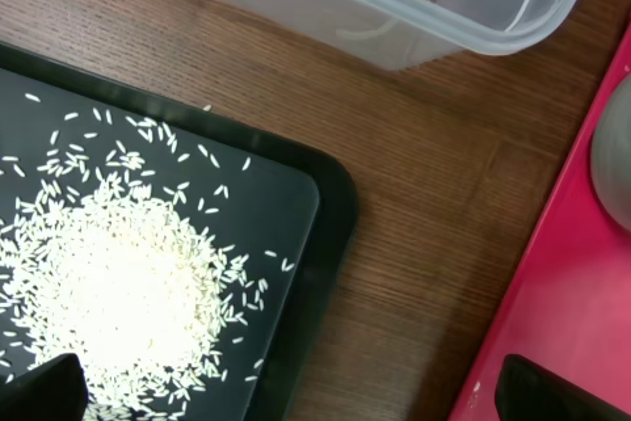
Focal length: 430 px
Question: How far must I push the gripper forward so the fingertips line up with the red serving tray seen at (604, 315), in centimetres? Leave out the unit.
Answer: 13

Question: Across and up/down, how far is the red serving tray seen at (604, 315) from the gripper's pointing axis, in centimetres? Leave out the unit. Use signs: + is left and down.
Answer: [-18, 8]

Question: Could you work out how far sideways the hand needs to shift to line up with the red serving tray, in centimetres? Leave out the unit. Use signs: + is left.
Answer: -18

